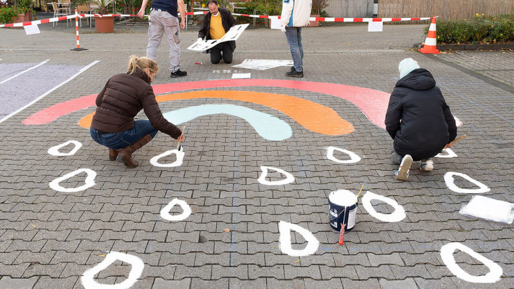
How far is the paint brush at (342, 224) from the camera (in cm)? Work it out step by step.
Opposite edges: (345, 208), (340, 245)
Actual size across the line of sight ≈ 30.5 cm
Size in the image = √((345 - 340)² + (245 - 208)²) = 37 px
Focal length ≈ 420 px
Depth = focal length · actual size / size in the image = 420 · 30.5 / 37 = 346.2 cm
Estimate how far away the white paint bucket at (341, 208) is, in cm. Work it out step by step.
Opposite edges: (345, 189), (345, 232)
Actual size across the line of sight ≈ 36.4 cm
Size in the image = 232 - 189 = 43 px
Depth = focal length · actual size / size in the image = 420 · 36.4 / 43 = 355.5 cm
